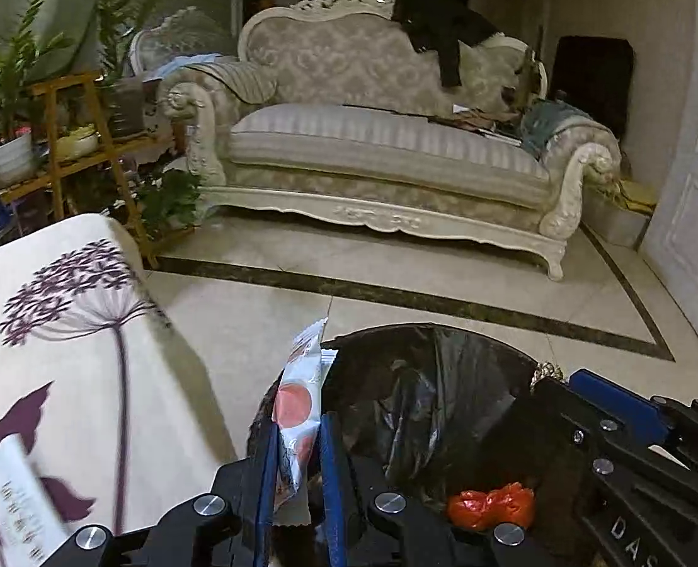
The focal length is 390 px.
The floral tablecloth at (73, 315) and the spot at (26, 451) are 4.0 inches apart.
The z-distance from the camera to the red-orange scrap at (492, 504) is 10.2 inches.
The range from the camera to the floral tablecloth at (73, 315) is 7.9 inches.
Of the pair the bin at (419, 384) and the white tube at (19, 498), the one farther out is the bin.
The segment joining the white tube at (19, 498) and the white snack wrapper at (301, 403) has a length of 5.0 inches.
